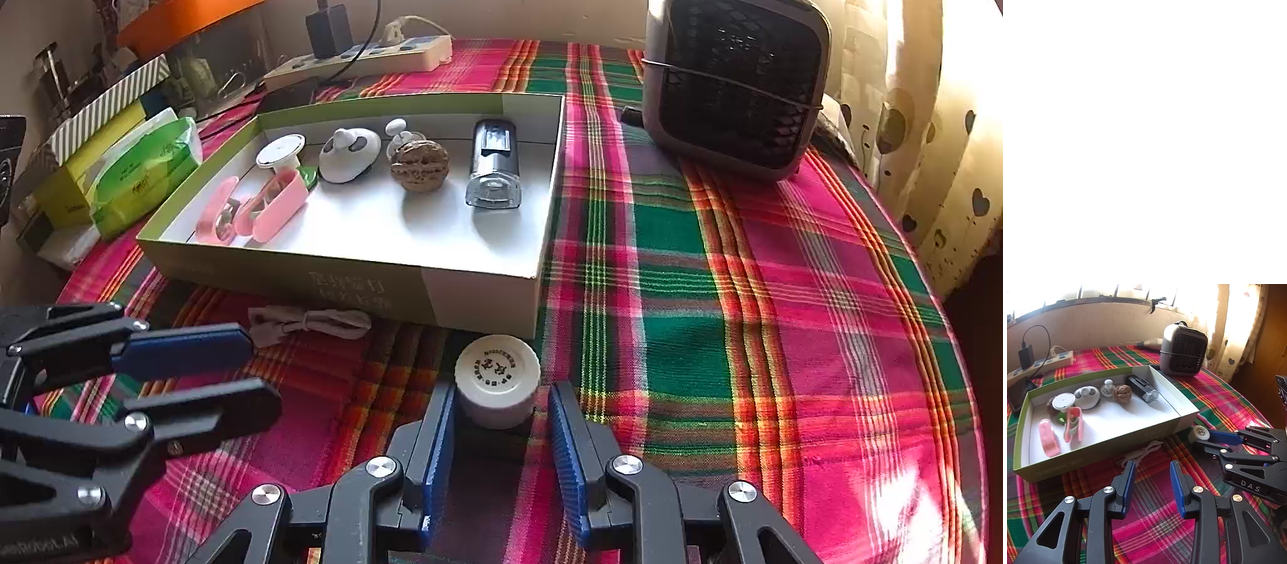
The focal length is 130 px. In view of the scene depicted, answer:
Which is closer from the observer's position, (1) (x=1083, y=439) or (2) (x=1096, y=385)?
(1) (x=1083, y=439)

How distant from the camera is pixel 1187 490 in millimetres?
75

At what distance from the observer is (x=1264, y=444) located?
122 millimetres

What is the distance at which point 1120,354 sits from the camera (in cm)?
39.0

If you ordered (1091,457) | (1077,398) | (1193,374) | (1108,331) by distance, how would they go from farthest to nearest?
(1108,331) > (1193,374) > (1077,398) > (1091,457)

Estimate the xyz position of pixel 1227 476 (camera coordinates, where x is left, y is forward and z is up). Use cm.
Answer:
(-7.1, 9.5, -4.6)

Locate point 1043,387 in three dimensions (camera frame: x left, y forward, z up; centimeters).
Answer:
(17.4, 16.5, 6.3)

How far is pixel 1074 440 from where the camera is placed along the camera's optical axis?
15.2cm

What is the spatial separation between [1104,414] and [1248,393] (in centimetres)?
105.9

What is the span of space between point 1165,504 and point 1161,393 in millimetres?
188

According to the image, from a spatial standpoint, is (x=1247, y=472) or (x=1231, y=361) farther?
(x=1231, y=361)

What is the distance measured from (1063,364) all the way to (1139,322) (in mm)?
365

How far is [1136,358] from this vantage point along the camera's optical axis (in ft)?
1.234

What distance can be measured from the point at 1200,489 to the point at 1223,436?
0.394ft

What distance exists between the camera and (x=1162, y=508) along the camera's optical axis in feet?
0.377

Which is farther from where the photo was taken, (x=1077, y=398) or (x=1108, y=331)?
(x=1108, y=331)

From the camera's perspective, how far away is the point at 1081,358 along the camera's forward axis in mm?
341

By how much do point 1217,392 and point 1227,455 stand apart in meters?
0.253

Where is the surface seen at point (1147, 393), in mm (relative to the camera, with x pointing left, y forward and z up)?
(0, 210, 49)

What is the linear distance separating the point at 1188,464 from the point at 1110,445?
0.324 feet

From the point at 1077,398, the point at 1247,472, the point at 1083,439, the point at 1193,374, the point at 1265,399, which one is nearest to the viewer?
the point at 1247,472

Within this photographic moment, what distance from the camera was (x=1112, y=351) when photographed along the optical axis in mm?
409

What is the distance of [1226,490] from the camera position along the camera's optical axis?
0.133 m
